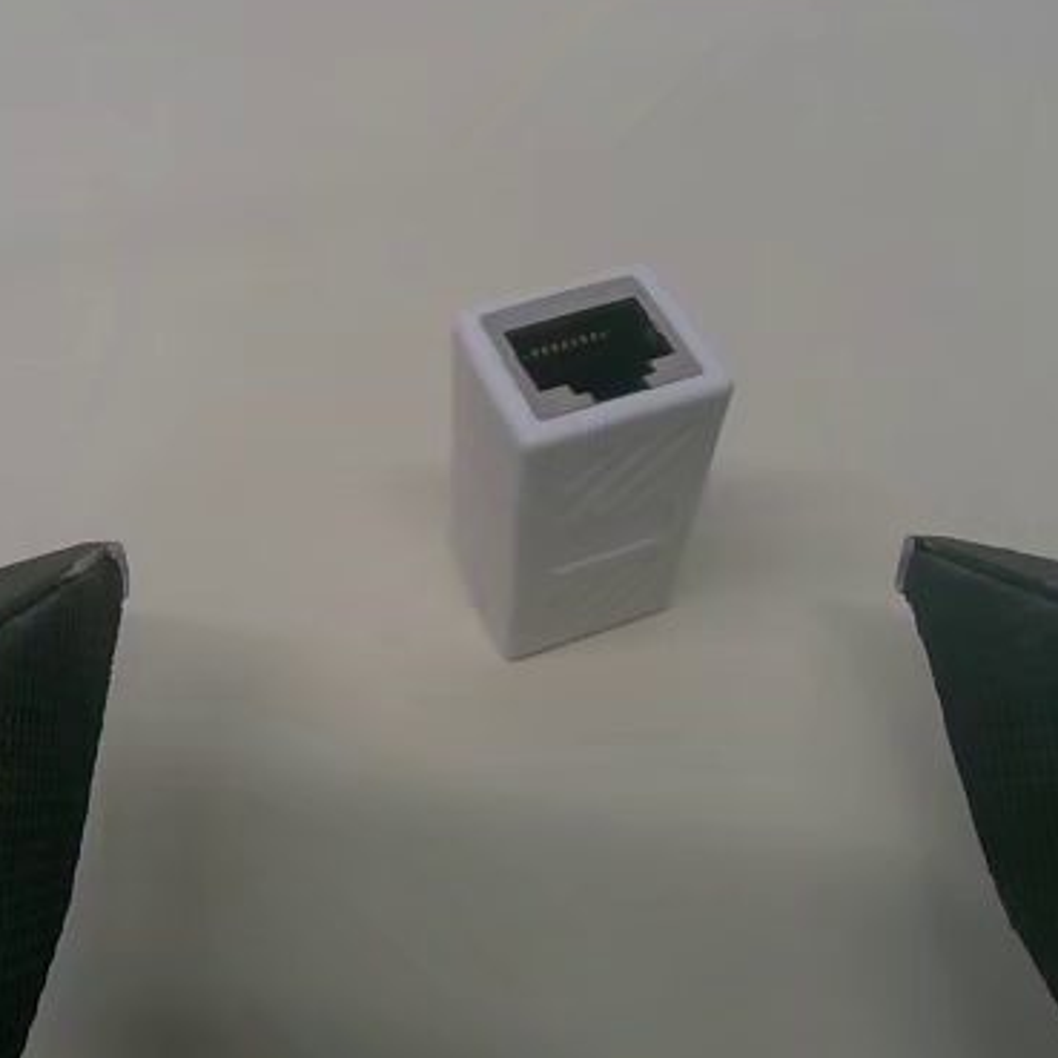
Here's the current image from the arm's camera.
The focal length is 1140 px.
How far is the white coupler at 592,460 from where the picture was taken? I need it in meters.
Roughly 0.10m from the viewpoint.
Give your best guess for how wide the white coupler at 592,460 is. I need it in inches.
It's about 1in across.
